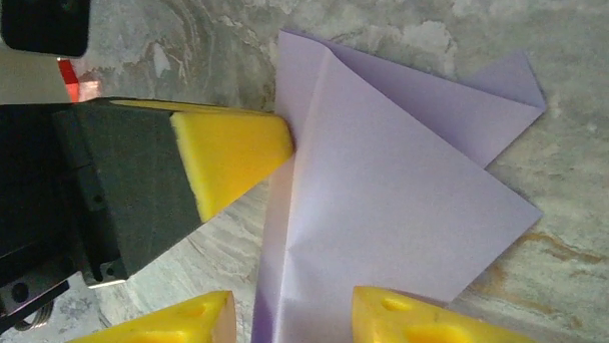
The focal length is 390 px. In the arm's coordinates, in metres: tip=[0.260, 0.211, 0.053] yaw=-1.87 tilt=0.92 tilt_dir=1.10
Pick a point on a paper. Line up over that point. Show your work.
Paper: at (385, 201)
Spot straight below the gripper: (361, 271)
Error right in the picture ≈ 0.006 m
Error up in the picture ≈ 0.023 m
Picture right, in the arm's axes = (cos(yaw), sin(yaw)) = (cos(-1.87), sin(-1.87)) = (-0.295, -0.956)
Picture up, in the arm's axes = (-sin(yaw), cos(yaw)) = (0.956, -0.295)
Move = error right * picture right + error up * picture up = 0.006 * (-0.295, -0.956) + 0.023 * (0.956, -0.295) = (0.020, -0.013) m
Target = tip + move = (0.260, 0.211) + (0.020, -0.013) = (0.280, 0.198) m
Distance to move = sqrt(0.020^2 + (-0.013)^2) = 0.024 m
Lined up to begin with (within 0.02 m)? 0.024 >= 0.02, so no
